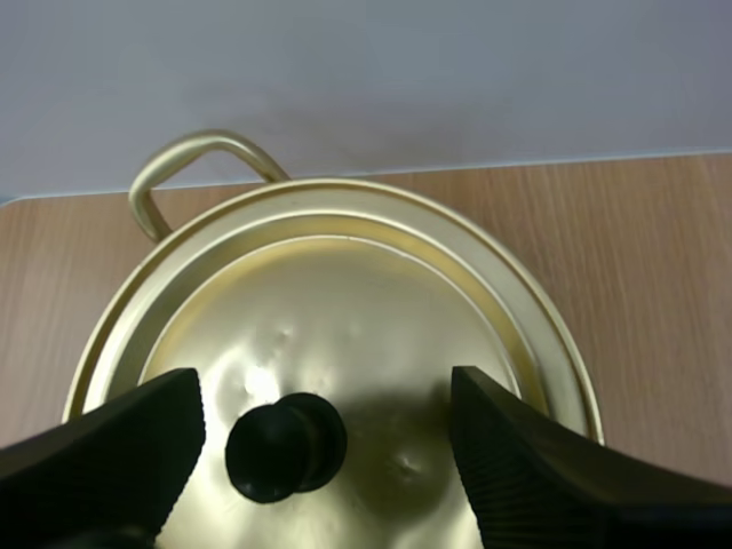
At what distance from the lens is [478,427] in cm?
9.7

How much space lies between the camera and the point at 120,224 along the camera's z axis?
26.5 cm

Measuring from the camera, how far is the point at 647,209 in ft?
0.650

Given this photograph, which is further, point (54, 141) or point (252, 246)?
point (54, 141)

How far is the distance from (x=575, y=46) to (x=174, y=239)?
146mm

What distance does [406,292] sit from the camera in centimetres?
14.2

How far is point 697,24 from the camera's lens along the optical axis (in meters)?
0.127

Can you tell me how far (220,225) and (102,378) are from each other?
0.212 ft

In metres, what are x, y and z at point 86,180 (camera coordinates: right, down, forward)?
(-0.166, -0.054, 0.254)

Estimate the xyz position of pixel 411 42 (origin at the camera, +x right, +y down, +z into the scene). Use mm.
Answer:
(12, -72, 138)

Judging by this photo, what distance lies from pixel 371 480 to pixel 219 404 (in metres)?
0.055

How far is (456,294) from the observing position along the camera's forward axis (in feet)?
0.458

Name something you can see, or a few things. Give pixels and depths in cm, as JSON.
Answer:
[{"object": "lid", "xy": [344, 297], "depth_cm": 14.4}, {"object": "smooth black plastic-looking knob", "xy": [287, 444], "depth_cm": 11.2}]

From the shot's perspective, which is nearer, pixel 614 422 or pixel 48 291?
pixel 614 422

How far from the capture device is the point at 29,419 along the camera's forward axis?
25.0 centimetres

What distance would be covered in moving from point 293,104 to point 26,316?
0.725 ft

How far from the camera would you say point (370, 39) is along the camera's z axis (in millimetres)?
137

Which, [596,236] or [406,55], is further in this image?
[596,236]
